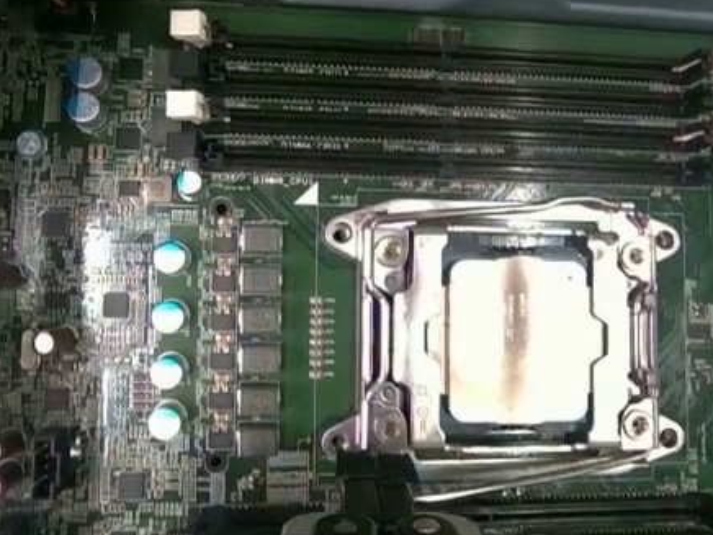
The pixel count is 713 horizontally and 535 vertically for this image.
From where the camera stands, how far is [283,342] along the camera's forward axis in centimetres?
17.6

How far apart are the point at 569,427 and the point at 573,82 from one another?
3.85 inches

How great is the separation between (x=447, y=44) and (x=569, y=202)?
0.057m

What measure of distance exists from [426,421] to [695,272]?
0.093m

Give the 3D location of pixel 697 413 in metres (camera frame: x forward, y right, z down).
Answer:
(0.193, 0.099, 0.042)

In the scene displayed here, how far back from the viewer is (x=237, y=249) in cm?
17.3

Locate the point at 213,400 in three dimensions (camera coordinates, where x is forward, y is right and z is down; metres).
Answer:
(0.172, -0.038, 0.035)

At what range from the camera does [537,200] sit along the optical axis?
18.5cm

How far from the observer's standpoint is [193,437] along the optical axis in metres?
0.172

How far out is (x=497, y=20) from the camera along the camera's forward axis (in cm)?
18.6

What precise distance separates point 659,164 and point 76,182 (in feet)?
0.539

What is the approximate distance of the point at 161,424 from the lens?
0.163 m

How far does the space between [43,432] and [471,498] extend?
11.5 cm

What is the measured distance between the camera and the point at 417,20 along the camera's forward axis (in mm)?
182

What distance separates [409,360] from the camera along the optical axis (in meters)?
0.174

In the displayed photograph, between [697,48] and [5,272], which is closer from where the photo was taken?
[5,272]

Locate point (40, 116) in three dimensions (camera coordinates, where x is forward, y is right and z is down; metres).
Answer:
(0.168, -0.085, -0.040)

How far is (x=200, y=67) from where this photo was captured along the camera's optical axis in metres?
0.156

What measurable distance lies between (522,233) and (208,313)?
0.089 metres

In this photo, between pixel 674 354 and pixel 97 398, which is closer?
pixel 97 398

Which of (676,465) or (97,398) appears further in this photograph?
(676,465)
